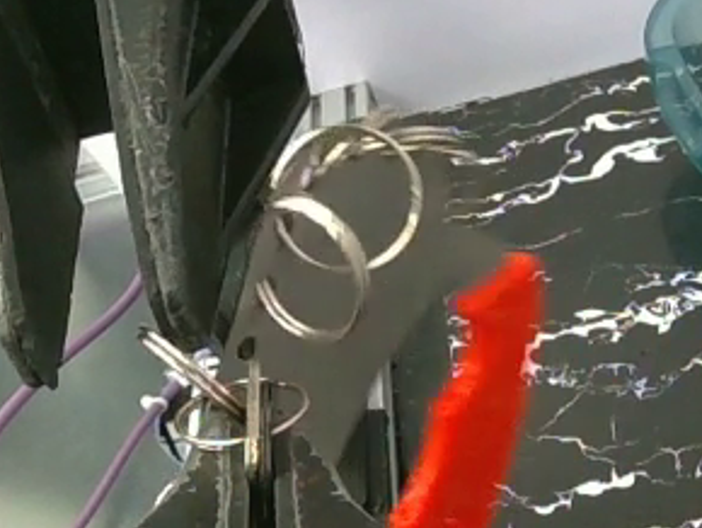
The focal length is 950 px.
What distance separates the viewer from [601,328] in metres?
0.555

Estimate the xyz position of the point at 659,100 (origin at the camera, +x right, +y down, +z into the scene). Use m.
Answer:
(0.178, -0.094, 0.570)

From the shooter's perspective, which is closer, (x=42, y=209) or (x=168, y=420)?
(x=42, y=209)

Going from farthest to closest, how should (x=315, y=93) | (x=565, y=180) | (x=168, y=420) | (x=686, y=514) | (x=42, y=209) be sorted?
(x=315, y=93) → (x=565, y=180) → (x=168, y=420) → (x=686, y=514) → (x=42, y=209)

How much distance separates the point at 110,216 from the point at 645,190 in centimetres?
42.1

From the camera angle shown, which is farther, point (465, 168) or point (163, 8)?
point (465, 168)

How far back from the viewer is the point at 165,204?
5.46 inches

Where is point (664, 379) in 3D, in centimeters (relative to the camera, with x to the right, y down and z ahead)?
(16.7, 6.2, 51.9)

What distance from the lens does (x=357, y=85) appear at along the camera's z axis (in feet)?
2.632

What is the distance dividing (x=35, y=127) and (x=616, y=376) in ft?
1.372

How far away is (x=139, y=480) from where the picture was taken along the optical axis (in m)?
0.575

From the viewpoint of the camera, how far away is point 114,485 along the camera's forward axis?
57.7 centimetres

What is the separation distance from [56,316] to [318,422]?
53 mm

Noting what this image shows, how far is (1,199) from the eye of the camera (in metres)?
0.148

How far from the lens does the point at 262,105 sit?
19.7 cm

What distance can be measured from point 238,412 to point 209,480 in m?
0.020

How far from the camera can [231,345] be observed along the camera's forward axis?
5.72 inches
